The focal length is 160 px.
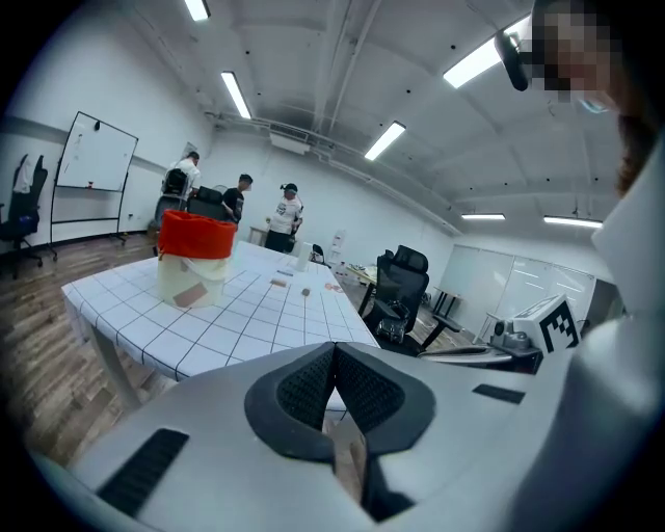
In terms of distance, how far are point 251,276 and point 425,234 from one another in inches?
211.61

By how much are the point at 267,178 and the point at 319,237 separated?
2.072 metres

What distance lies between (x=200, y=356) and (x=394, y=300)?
1236 millimetres

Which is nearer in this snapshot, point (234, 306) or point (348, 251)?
point (234, 306)

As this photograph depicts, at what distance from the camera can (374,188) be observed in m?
4.114

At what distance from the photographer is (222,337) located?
255 mm

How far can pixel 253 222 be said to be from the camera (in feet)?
12.091

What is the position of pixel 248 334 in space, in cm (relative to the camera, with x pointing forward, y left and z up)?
(29.5, 18.1, -14.6)

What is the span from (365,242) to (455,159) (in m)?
3.113

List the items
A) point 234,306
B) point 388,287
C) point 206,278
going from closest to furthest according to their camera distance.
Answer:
point 206,278
point 234,306
point 388,287

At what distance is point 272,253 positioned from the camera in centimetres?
118.1

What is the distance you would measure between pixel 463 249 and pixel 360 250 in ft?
12.072

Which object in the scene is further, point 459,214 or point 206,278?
point 459,214

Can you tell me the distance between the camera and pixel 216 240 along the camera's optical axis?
0.295 m

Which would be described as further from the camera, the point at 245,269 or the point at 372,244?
the point at 372,244

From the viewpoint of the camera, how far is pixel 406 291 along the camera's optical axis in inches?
48.56

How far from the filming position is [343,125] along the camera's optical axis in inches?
111.69

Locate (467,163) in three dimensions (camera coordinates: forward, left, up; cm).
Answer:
(258.1, -306.1, 235.1)

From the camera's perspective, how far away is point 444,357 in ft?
0.440

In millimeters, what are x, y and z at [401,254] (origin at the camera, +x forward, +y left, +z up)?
(1237, -559, 95)

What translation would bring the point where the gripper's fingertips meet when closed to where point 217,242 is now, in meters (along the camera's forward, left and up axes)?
(0.189, 0.265, 0.104)

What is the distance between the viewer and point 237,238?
366.0 centimetres

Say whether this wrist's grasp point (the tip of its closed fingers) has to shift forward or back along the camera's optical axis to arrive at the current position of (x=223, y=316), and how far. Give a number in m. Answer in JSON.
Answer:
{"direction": "forward", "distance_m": 0.201}

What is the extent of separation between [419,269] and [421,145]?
3.376 meters

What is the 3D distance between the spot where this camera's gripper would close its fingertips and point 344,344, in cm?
0.8

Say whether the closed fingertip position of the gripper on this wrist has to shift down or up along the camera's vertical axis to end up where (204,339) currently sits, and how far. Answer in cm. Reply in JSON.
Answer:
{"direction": "down", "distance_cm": 8.3}

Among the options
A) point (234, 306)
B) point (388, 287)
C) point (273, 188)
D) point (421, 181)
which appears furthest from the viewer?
point (421, 181)
